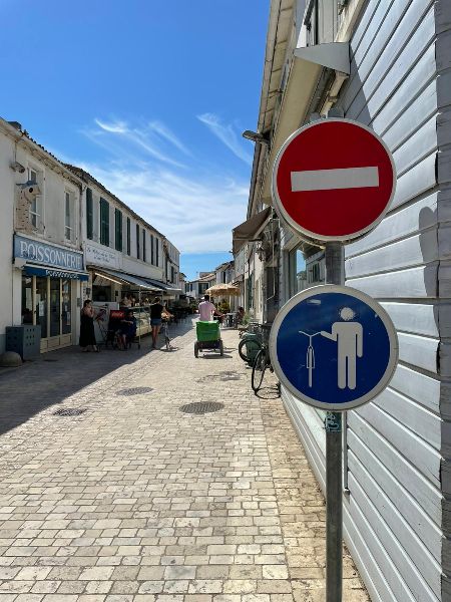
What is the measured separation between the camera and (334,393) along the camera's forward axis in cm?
171

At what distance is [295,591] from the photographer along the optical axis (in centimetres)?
267

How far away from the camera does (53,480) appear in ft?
14.4

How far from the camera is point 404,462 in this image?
2.09m

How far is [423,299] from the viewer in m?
1.90

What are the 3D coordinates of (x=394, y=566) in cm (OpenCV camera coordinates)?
(85, 134, 221)

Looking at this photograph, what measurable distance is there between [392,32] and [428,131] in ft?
2.58

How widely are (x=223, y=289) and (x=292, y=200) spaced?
78.7 ft

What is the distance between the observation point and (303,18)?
5953 millimetres

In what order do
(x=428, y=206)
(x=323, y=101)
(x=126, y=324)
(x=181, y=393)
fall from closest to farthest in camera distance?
(x=428, y=206) → (x=323, y=101) → (x=181, y=393) → (x=126, y=324)

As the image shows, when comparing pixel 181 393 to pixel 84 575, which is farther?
pixel 181 393

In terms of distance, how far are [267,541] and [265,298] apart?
8.82 metres

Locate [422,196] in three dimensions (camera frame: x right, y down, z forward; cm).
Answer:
(87, -46, 192)

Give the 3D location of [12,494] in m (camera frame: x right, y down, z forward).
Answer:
(-1.99, 1.80, 4.08)

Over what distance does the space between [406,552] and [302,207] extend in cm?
168

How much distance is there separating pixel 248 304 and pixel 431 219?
23471 mm

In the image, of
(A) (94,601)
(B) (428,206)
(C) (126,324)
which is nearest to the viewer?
(B) (428,206)

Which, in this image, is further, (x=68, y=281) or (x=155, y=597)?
(x=68, y=281)

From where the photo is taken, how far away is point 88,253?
17.3 meters

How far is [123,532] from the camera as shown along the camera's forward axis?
3354 mm

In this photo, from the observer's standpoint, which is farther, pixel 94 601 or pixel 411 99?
pixel 94 601

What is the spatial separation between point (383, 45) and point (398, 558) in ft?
8.79

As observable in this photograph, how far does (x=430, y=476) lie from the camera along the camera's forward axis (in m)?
1.80
